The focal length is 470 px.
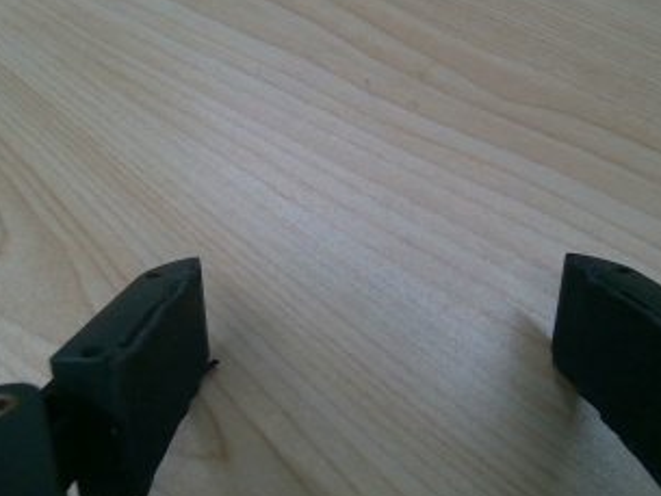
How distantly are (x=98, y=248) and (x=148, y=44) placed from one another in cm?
7.7

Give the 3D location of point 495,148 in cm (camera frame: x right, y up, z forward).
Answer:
(4.6, 2.8, 13.0)

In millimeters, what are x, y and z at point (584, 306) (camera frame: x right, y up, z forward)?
(43, -10, 78)

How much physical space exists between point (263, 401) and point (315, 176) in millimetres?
59

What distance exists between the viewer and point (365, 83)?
14.4cm

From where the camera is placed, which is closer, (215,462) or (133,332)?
(133,332)

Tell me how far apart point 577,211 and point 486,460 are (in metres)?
0.067

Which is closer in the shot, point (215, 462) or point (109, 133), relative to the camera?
point (215, 462)

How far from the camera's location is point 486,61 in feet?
0.486

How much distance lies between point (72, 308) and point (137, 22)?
0.105 meters

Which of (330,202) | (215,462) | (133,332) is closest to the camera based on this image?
(133,332)

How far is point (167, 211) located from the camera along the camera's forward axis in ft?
0.401

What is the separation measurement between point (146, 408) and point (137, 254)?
5.9 cm

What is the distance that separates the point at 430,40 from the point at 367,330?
103mm

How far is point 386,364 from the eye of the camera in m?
0.101

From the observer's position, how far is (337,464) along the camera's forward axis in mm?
92

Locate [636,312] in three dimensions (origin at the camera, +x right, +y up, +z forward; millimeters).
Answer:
(44, -9, 67)

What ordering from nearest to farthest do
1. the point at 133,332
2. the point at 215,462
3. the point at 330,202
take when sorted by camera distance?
1. the point at 133,332
2. the point at 215,462
3. the point at 330,202

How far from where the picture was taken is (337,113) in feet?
0.453

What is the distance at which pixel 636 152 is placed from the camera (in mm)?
129

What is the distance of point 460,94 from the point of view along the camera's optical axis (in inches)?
5.56

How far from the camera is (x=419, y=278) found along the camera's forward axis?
0.365 feet

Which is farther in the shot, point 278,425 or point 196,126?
point 196,126
